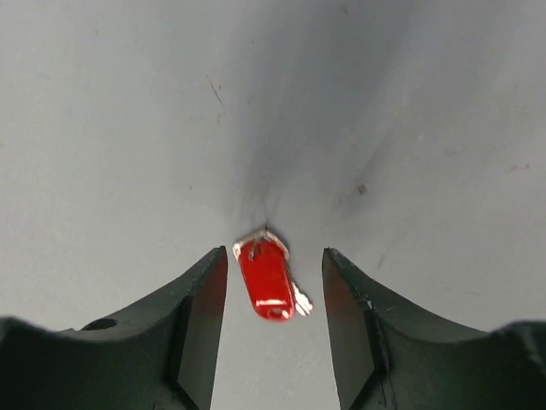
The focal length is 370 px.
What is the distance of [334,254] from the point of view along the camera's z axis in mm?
129

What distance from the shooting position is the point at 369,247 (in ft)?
0.55

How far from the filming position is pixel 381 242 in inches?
6.48

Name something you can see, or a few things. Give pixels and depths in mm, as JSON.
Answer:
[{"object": "red key", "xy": [265, 281], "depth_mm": 176}]

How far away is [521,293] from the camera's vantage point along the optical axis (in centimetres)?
16.6

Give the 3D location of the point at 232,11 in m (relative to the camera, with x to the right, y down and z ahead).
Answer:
(-0.015, -0.069, 0.132)

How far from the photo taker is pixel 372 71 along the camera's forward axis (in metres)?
0.13

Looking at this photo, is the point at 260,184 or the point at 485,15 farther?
the point at 260,184

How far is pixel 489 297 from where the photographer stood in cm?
16.9

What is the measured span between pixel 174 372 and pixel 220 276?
59 millimetres

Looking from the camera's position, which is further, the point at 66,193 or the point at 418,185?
the point at 66,193

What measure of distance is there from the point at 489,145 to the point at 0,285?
26.2cm

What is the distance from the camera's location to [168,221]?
0.18 m

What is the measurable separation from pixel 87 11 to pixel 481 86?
0.486 ft

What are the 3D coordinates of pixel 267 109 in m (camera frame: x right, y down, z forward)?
(-0.002, -0.037, 0.146)

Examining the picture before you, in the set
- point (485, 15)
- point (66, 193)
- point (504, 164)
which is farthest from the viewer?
point (66, 193)

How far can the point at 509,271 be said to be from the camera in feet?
0.53

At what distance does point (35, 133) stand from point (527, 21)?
7.79 inches
